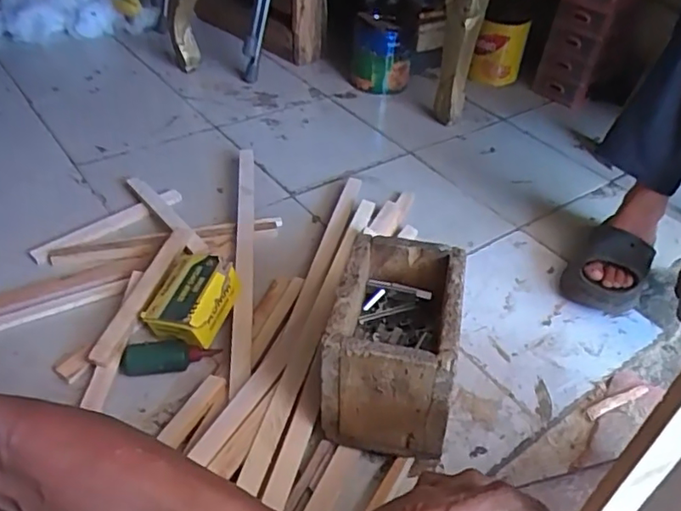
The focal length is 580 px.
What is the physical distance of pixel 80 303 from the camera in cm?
81.0

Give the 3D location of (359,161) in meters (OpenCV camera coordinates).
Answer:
(0.038, -0.186, 1.144)

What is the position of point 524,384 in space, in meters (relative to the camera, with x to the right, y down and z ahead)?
(0.250, 0.175, 0.788)

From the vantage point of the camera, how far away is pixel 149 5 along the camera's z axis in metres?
1.354

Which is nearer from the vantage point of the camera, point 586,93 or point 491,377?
point 491,377

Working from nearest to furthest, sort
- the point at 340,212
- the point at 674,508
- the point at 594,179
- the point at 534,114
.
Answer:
the point at 674,508, the point at 340,212, the point at 594,179, the point at 534,114

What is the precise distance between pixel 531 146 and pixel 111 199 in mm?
859

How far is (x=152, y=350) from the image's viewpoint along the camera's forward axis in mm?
746

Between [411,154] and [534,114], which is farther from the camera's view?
[534,114]

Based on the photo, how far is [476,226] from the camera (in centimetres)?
102.2

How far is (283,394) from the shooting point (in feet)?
2.255

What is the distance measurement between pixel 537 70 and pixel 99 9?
1.076m

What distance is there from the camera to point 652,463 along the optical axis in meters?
0.290

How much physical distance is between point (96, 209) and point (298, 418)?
552mm

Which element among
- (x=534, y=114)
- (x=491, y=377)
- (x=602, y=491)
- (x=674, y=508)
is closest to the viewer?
(x=602, y=491)

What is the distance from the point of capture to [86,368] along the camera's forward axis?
2.393 ft

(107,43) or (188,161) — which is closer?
(188,161)

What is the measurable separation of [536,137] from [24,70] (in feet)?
3.777

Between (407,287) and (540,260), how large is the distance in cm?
36.7

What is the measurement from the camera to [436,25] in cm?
143.4

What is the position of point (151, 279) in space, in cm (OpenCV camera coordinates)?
(-26.7, 3.4, 81.7)

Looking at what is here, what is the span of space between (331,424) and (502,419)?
9.33 inches

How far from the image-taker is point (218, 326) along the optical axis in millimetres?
783
